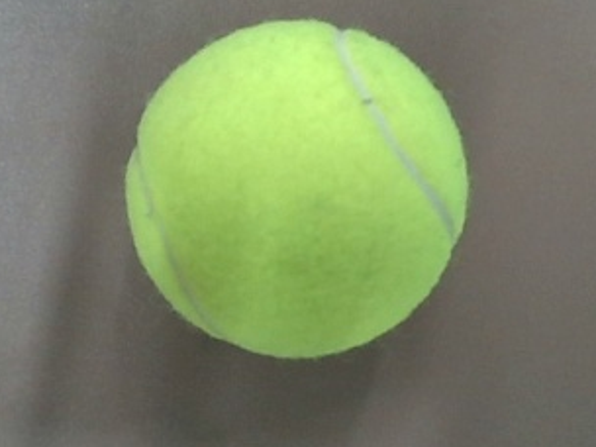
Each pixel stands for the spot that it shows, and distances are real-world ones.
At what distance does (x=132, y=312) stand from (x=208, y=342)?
0.02 meters

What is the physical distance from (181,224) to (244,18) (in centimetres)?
5.9

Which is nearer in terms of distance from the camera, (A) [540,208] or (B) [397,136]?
(B) [397,136]

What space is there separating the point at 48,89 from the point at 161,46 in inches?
1.00

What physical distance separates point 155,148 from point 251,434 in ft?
0.27

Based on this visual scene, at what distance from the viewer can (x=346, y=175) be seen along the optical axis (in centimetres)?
12.0

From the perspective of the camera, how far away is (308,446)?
18.2cm

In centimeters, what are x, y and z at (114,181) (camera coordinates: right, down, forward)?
(-3.9, -0.9, 16.0)

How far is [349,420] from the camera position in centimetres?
18.4

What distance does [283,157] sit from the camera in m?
0.12

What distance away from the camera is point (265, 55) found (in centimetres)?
12.2

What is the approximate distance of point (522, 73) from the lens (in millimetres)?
181

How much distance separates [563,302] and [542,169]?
3.4 centimetres

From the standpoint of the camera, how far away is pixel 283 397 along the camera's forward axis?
178mm

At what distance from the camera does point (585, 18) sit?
183 mm

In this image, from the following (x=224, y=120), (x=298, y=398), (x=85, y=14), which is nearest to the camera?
(x=224, y=120)

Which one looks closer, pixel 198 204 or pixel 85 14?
pixel 198 204

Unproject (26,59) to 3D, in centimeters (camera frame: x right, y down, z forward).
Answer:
(-5.6, -3.4, 15.1)

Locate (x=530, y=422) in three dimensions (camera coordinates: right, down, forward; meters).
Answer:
(0.058, 0.050, 0.197)

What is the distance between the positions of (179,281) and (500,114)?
0.09 meters

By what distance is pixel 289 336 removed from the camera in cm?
13.2

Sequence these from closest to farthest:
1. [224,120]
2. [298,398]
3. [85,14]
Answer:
[224,120]
[85,14]
[298,398]

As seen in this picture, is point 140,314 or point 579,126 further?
point 579,126
